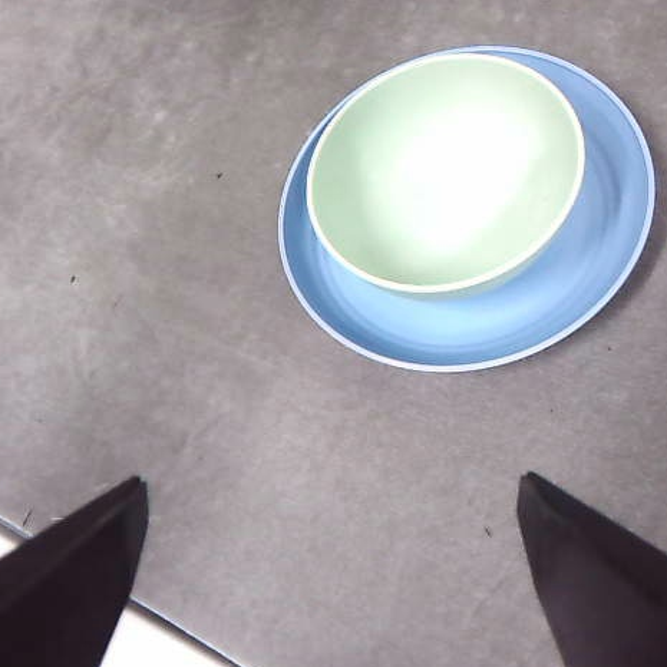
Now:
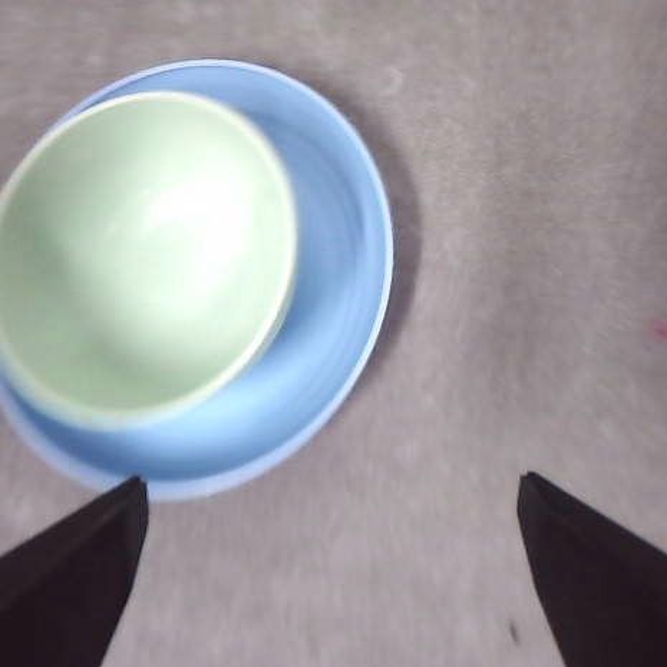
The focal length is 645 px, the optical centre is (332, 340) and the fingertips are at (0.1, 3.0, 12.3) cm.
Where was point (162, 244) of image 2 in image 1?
[433, 186]
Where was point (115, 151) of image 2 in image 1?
[420, 102]
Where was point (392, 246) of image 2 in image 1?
[649, 223]
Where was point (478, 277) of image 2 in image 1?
out of view
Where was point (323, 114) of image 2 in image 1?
[609, 105]
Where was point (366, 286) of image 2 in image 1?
[610, 254]
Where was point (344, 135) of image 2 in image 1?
[625, 125]
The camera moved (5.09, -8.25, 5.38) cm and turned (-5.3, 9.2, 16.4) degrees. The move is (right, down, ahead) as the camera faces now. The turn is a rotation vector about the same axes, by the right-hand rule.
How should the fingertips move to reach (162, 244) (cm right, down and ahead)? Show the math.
Match in image 1: (433, 186)
Lens distortion: small
Without the rotation = (433, 186) rotated by (5.3, -9.2, -16.4) degrees = (274, 115)
Disparity in y = 115 - 244 = -129 px
Pixels from centre = 115 - 340 = -225 px
Depth = (focal length * move down - pixels from centre * move ahead) / disparity = (645 * (-8.25) - (-225) * 5.38) / (-129) = (-5321.25 - (-1210.5)) / (-129) = -4110.75 / (-129) = 31.9 cm
Right of the camera = (x - centre x) * depth / focal length = (162 - 332) * 31.9 / 645 = -8.4 cm
Down from the camera = (y - centre y) * depth / focal length = (244 - 340) * 31.9 / 645 = -4.7 cm
Offset = (right, down, depth) - fingertips = (-8.4, -4.7, 31.9) - (0.1, 3.0, 12.3) = (-8.5, -7.7, 19.6) cm
Between the fingers? no
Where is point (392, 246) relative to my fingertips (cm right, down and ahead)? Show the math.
Match in image 1: (649, 223)
Lens distortion: small
Without the rotation = (649, 223) rotated by (5.3, -9.2, -16.4) degrees = (485, 101)
Disparity in y = 101 - 246 = -145 px
Pixels from centre = 101 - 340 = -239 px
Depth = (focal length * move down - pixels from centre * move ahead) / disparity = (645 * (-8.25) - (-239) * 5.38) / (-145) = (-5321.25 - (-1285.82)) / (-145) = -4035.43 / (-145) = 27.8 cm
Right of the camera = (x - centre x) * depth / focal length = (392 - 332) * 27.8 / 645 = 2.6 cm
Down from the camera = (y - centre y) * depth / focal length = (246 - 340) * 27.8 / 645 = -4.1 cm
Offset = (right, down, depth) - fingertips = (2.6, -4.1, 27.8) - (0.1, 3.0, 12.3) = (2.5, -7.1, 15.5) cm
Between the fingers? no
